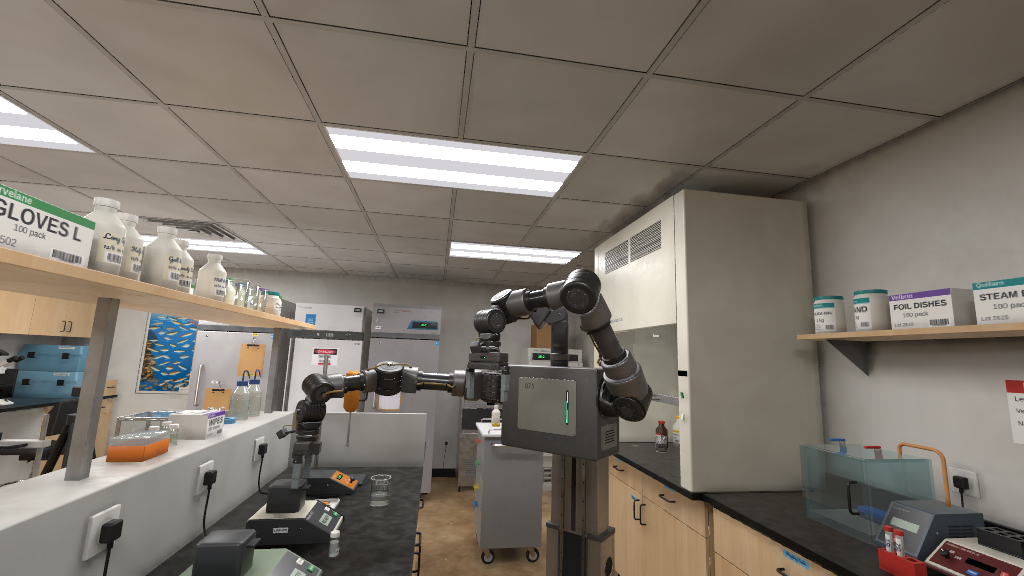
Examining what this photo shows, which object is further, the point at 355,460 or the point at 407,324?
the point at 407,324

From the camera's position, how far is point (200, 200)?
294.0 centimetres

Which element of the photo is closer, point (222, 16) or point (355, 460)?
point (222, 16)

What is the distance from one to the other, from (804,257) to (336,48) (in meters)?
2.286

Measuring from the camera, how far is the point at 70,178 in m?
2.629

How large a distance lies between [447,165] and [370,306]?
3713mm

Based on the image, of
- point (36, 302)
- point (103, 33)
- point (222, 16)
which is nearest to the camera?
point (222, 16)

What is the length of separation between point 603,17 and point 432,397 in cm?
403.7

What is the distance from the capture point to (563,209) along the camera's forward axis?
286.2 centimetres

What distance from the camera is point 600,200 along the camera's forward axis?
2678mm

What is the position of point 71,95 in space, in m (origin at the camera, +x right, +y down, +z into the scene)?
(-1.743, -0.762, 1.739)

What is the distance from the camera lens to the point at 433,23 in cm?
129.7

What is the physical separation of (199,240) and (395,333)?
1977 mm

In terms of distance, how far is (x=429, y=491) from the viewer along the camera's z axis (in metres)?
4.485

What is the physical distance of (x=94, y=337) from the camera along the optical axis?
102.1cm

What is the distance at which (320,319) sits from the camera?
4.559m

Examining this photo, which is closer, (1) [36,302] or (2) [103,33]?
(2) [103,33]

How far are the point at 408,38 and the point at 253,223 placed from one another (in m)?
2.698

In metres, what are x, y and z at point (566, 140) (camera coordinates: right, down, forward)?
(0.243, -0.658, 1.960)

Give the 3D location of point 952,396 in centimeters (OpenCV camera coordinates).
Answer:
(159.5, 39.3, 159.2)

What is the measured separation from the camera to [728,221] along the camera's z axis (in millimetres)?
2183

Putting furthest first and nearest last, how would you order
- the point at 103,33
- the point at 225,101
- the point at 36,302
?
the point at 36,302
the point at 225,101
the point at 103,33

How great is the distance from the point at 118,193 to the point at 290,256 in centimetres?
177.6
